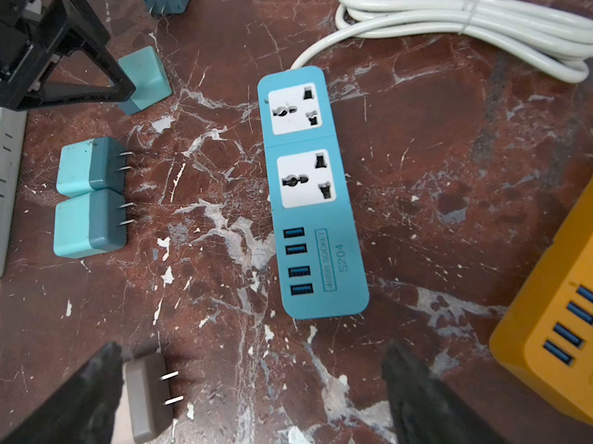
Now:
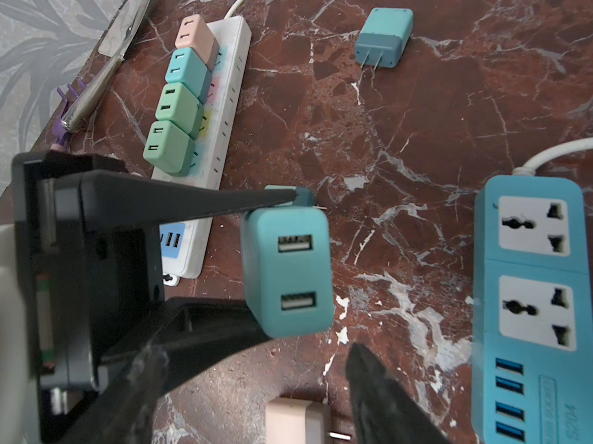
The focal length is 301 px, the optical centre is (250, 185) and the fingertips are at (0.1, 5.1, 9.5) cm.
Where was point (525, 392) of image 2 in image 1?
[308, 249]
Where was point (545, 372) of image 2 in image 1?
[318, 225]
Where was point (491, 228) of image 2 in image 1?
[266, 121]
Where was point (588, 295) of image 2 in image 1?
[338, 153]
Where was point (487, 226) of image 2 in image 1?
[262, 121]
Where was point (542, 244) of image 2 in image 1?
[302, 122]
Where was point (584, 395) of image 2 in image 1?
[347, 232]
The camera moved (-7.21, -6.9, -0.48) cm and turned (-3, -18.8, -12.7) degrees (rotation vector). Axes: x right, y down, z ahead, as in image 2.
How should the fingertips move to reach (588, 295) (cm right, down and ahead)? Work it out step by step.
Same point in image 1: (338, 153)
Lens distortion: small
With the camera's turn undone = (338, 153) rotated by (3, 18.8, 12.7) degrees = (470, 166)
Disparity in y = 166 − 295 = -129 px
Pixels from centre = 166 − 185 = -19 px
Depth = (focal length × move down − pixels from centre × move ahead) ÷ disparity = (301 × (-6.9) − (-19) × (-0.48)) ÷ (-129) = (-2076.9 − 9.12) ÷ (-129) = -2086.02 ÷ (-129) = 16.2 cm
Right of the camera ≈ 18.3 cm
Down from the camera ≈ 5.5 cm
Offset = (right, down, depth) − fingertips = (18.3, 5.5, 16.2) − (0.1, 5.1, 9.5) = (18.2, 0.4, 6.7) cm
Between the fingers? no
